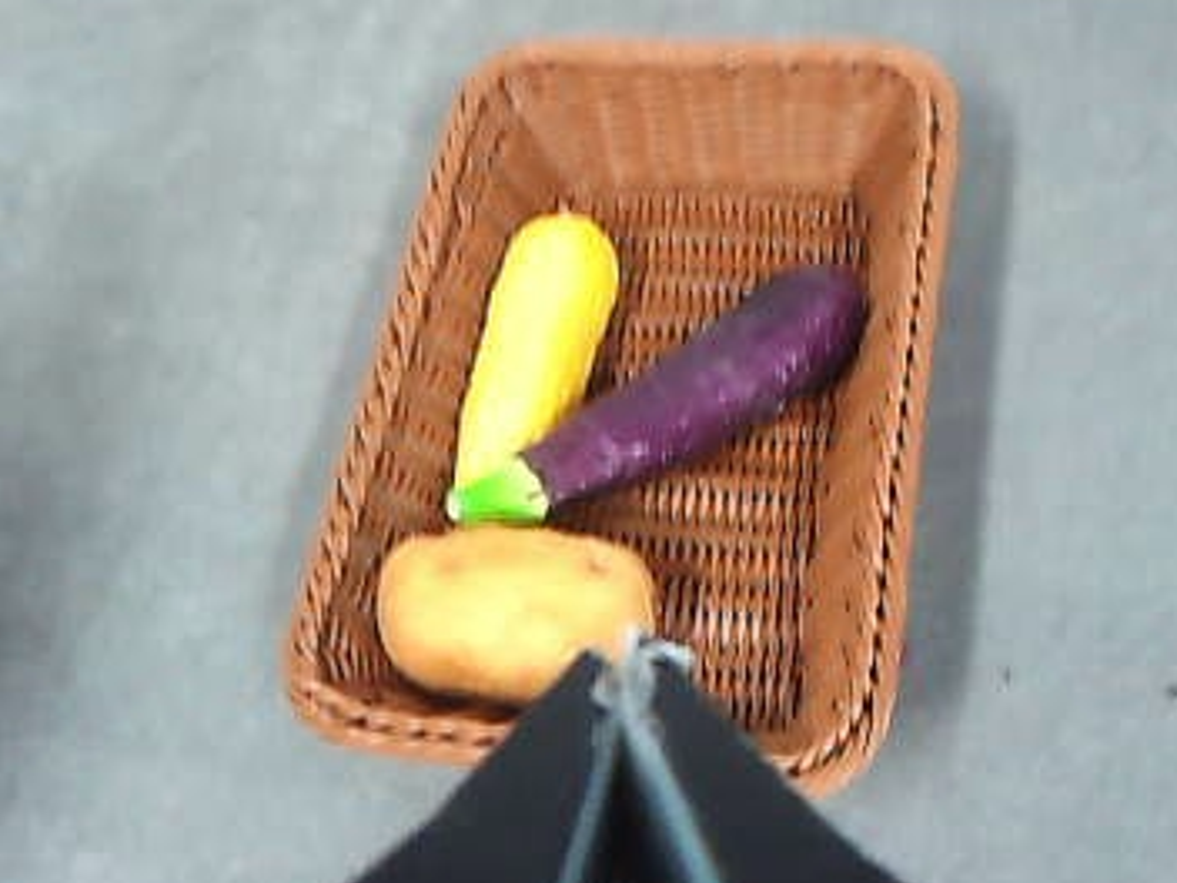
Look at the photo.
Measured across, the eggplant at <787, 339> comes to 3 centimeters.
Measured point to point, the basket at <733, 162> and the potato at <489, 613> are 23 centimeters apart.
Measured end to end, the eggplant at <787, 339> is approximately 15 centimeters.
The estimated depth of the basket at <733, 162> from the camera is 61 centimeters.
